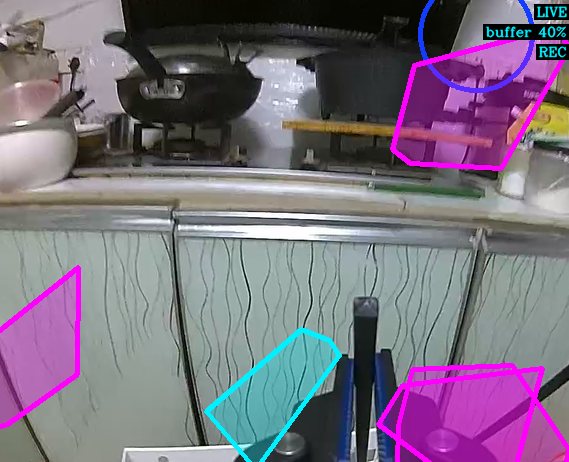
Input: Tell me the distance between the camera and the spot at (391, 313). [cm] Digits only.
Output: 58.0
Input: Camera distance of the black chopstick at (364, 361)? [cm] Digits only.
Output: 10.8
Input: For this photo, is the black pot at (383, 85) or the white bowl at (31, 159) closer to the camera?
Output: white bowl
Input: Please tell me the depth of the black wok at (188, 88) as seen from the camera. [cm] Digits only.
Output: 67.9
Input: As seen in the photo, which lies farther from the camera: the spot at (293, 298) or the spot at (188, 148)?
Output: spot at (188, 148)
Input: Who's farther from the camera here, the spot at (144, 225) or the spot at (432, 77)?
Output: spot at (432, 77)
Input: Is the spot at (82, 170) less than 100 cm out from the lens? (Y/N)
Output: Y
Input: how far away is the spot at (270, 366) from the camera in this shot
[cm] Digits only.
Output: 61.9
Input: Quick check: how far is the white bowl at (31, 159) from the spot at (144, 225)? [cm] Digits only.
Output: 24.3
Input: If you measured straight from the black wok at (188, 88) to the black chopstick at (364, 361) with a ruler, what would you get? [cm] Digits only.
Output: 67.6
